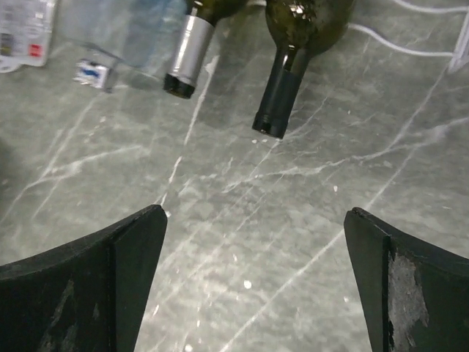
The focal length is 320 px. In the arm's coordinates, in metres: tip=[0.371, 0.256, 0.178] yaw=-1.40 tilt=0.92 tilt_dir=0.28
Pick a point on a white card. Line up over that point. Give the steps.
White card: pixel (20, 29)
Going straight down, the gripper lands at: (289, 201)
Offset right in the image ~ -0.307 m
Offset up in the image ~ 0.196 m
Image right, in the arm's axes = (cos(yaw), sin(yaw)) = (cos(-1.40), sin(-1.40)) = (0.170, -0.985)
Image up, in the arm's axes = (-sin(yaw), cos(yaw)) = (0.985, 0.170)
Move = offset right * image right + offset up * image up = -0.307 * (0.170, -0.985) + 0.196 * (0.985, 0.170) = (0.141, 0.336) m
New position = tip + move = (0.371, 0.256) + (0.141, 0.336) = (0.512, 0.592) m
Length of the move = sqrt(0.141**2 + 0.336**2) = 0.364 m
Lined up before moving (within 0.02 m)? 0.364 >= 0.02, so no
